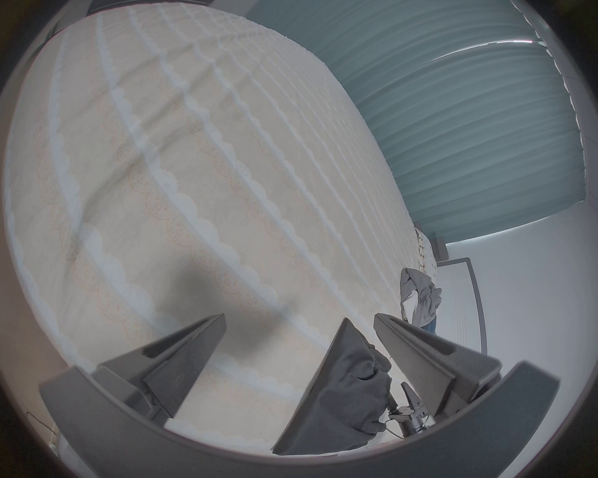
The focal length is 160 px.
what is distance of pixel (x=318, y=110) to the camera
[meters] About 0.368m.
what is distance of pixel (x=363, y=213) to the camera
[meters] About 0.384m.
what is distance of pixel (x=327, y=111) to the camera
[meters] About 0.414m.
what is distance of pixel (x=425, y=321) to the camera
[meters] About 0.458m.
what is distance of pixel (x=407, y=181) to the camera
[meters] About 1.288m.
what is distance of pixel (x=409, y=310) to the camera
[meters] About 0.472m.
